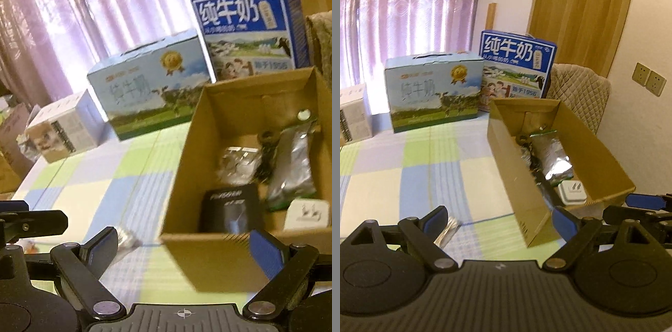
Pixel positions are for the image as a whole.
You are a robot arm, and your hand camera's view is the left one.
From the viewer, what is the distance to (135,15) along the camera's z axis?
1.345m

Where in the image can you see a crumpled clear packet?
(238, 164)

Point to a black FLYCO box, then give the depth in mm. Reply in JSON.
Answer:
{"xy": [230, 210], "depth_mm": 346}

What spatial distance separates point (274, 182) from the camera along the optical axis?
37.9cm

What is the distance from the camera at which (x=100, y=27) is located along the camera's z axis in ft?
4.593

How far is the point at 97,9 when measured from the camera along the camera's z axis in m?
1.326

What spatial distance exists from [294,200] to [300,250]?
285mm

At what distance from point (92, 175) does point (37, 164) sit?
0.292 m

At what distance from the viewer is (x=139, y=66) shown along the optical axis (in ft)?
1.866

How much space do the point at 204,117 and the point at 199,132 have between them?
48 millimetres

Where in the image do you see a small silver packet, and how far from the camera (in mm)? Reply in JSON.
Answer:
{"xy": [125, 238], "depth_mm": 414}

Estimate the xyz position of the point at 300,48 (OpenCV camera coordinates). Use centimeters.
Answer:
(27.5, -24.5, 45.9)

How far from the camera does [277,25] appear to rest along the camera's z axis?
430 millimetres

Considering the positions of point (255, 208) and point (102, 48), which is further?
point (102, 48)

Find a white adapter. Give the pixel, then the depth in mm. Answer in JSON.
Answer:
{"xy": [309, 214], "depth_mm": 307}

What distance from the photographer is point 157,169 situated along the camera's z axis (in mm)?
557

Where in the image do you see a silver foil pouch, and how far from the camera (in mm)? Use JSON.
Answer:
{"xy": [291, 168], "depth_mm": 360}

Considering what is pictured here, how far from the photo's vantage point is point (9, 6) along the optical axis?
1330 mm

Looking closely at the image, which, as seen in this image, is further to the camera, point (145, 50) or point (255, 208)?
point (145, 50)

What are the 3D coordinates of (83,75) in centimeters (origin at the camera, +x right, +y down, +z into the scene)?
(-55.1, -59.9, 163.1)

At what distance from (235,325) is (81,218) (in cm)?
51.1

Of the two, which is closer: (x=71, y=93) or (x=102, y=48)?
(x=102, y=48)
